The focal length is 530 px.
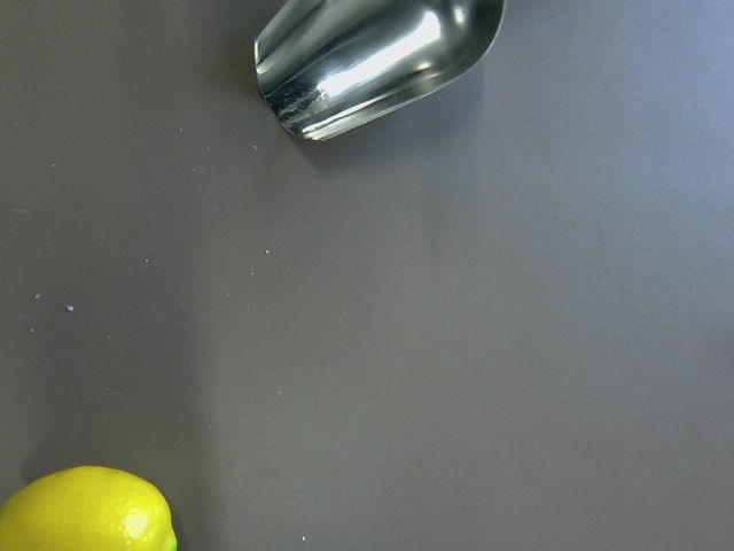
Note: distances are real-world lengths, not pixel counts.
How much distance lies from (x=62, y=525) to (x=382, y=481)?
17.6cm

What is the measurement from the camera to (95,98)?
30.7cm

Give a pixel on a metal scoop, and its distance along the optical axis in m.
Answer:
(367, 63), 0.300 m

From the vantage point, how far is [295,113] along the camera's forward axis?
1.018 feet

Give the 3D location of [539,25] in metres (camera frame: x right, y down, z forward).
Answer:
(0.109, -0.157, 0.336)

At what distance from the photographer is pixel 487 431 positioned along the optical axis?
34.1 centimetres

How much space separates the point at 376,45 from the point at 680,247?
0.237 meters

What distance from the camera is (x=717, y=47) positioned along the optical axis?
35.1 cm

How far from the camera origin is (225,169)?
0.317 metres

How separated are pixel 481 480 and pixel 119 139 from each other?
305mm

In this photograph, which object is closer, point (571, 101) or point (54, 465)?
point (54, 465)

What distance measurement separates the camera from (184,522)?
0.322m

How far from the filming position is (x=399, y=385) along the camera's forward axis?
1.095 feet

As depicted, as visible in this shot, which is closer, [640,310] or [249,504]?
[249,504]

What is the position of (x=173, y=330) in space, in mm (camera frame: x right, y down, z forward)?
(-116, 34, 317)

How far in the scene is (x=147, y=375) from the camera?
316 millimetres

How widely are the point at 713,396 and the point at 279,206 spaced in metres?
0.316
